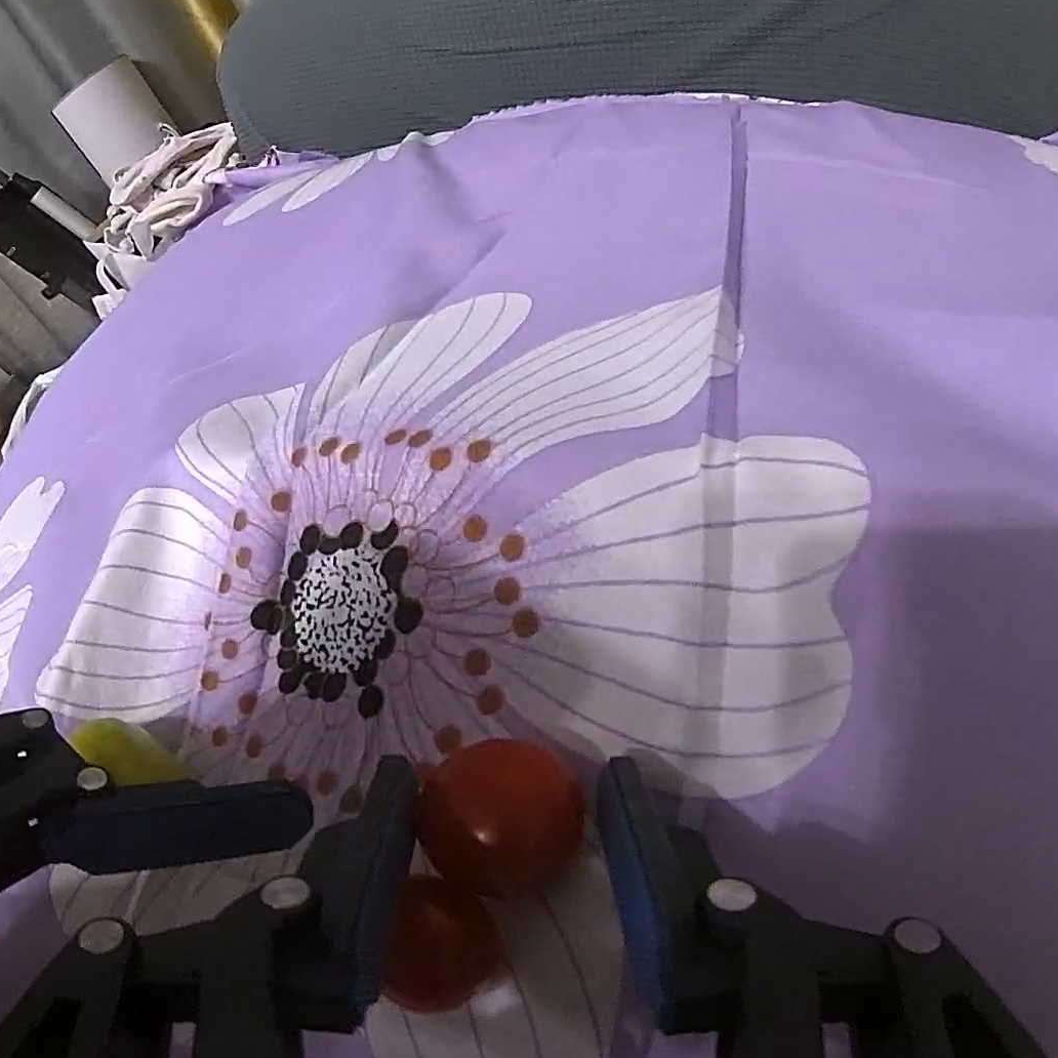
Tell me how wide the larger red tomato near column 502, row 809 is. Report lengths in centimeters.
3.1 centimeters
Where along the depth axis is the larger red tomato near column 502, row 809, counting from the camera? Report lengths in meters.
0.108 meters
